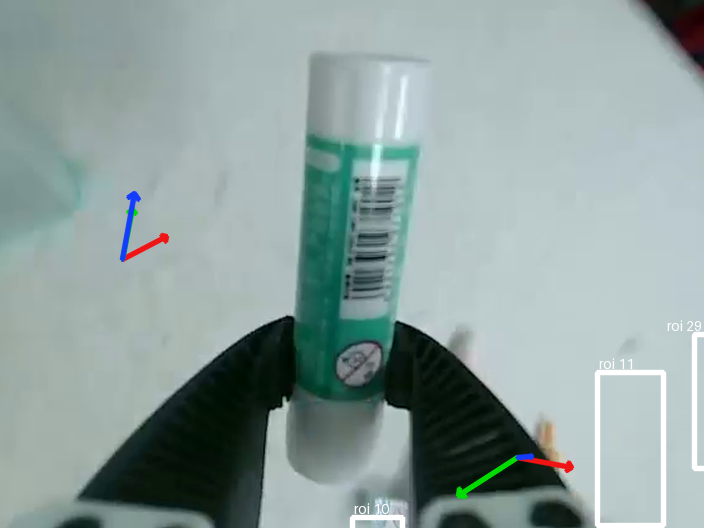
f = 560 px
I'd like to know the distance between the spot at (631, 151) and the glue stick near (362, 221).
11.0 inches
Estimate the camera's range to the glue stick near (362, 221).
4.3 inches
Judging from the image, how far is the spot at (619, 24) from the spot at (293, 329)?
11.5 inches
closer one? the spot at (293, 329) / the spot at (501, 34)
the spot at (293, 329)
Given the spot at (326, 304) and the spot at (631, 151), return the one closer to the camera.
the spot at (326, 304)
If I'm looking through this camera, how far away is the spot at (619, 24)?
12.6 inches
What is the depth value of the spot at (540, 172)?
12.4 inches
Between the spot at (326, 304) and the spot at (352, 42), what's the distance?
7.9 inches
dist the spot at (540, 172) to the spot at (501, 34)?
3.0 inches
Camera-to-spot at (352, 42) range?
11.1 inches
